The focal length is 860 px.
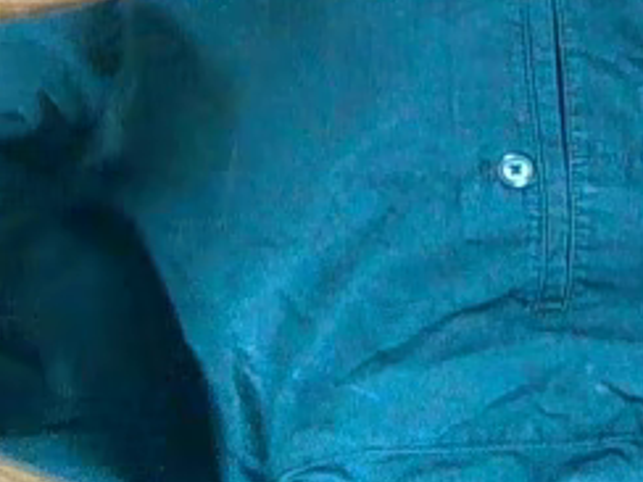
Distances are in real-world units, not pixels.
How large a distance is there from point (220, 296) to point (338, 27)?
5.45 inches

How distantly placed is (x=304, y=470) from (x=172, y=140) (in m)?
0.172

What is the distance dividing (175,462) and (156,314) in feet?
0.233

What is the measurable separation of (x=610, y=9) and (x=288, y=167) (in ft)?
0.515

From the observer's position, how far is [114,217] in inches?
17.03

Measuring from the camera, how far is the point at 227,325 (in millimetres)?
418

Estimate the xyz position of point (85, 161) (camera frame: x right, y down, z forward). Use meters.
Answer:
(-0.115, -0.039, 0.439)

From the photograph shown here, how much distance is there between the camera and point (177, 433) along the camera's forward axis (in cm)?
41.5

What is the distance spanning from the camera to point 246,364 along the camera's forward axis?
16.43 inches

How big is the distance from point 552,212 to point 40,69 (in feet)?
0.887

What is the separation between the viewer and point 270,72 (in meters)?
0.409

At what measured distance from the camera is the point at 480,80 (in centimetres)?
35.6

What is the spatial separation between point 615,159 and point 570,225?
0.105 ft

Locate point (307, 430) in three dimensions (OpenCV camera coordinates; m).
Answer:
(-0.006, 0.089, 0.402)

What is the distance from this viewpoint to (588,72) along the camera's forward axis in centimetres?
33.8

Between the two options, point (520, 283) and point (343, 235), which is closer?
point (520, 283)

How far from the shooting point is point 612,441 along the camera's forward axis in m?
0.337

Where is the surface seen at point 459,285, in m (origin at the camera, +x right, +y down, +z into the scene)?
(0.060, 0.019, 0.364)

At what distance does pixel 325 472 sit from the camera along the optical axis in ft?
1.313
